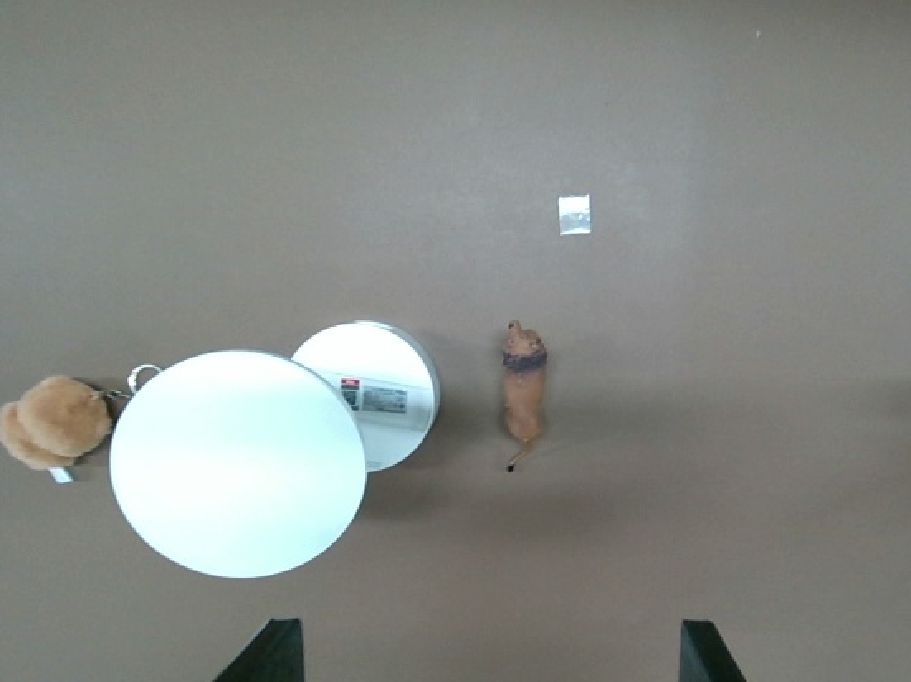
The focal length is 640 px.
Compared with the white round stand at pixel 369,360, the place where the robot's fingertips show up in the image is lower.
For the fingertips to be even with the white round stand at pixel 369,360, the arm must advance 33 cm.
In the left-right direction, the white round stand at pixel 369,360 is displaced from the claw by 12 cm to the left.
